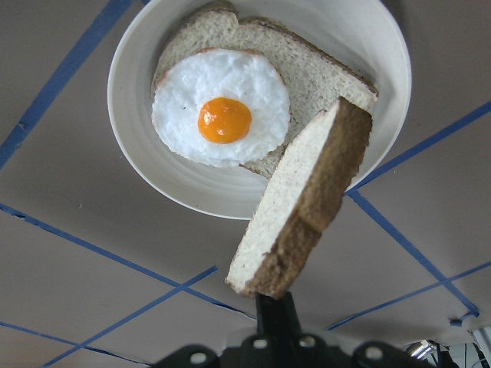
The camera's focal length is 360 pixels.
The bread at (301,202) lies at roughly 0.131 m from the camera.
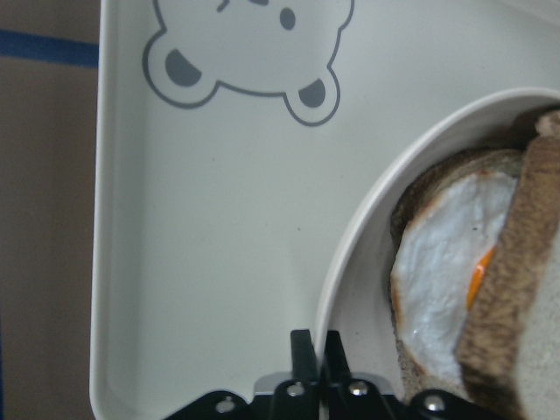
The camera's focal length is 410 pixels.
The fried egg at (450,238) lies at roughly 0.173 m from the camera.
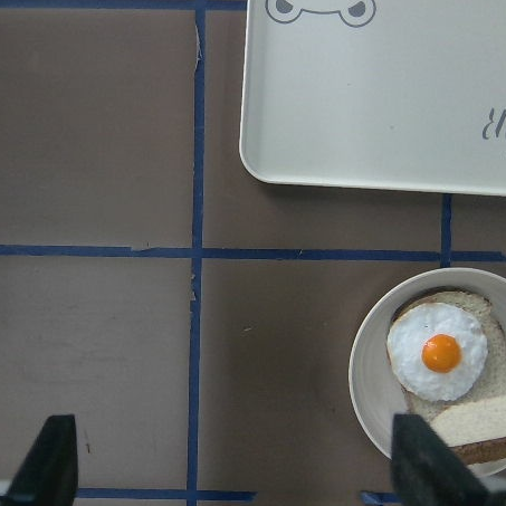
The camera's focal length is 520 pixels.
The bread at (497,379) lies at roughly 0.484 m from the camera.
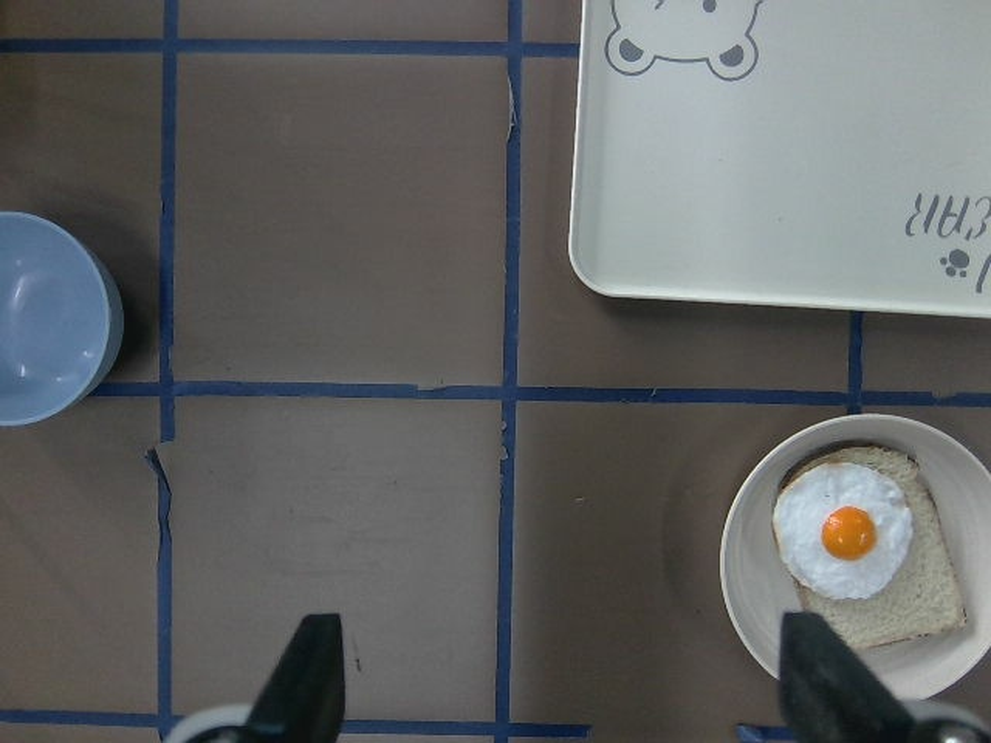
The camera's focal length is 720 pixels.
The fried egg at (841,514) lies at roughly 0.473 m from the camera.
